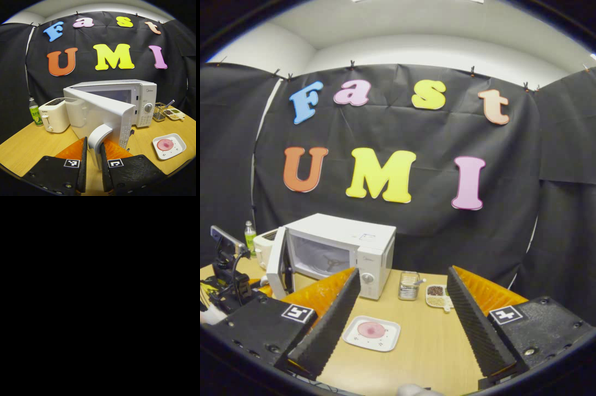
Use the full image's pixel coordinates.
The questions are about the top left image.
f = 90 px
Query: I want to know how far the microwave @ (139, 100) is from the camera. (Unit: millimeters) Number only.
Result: 343
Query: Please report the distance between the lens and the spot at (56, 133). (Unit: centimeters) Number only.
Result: 36.5
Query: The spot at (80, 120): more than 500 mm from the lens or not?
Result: No
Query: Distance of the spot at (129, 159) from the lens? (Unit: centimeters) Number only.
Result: 6.1
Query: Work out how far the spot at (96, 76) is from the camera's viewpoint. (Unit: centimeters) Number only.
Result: 69.1
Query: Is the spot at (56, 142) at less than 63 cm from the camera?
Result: Yes
